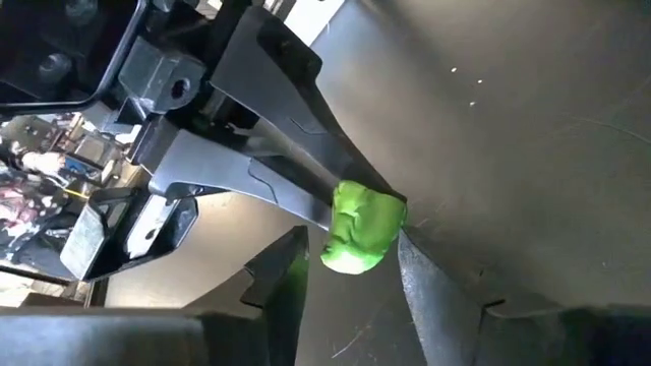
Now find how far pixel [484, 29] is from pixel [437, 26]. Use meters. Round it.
0.05 meters
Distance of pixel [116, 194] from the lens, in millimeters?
145 millimeters
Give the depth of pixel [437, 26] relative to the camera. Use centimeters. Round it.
28 centimeters
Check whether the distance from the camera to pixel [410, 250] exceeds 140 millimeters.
no
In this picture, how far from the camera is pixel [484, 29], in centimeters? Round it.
24 centimeters
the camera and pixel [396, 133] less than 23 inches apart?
yes
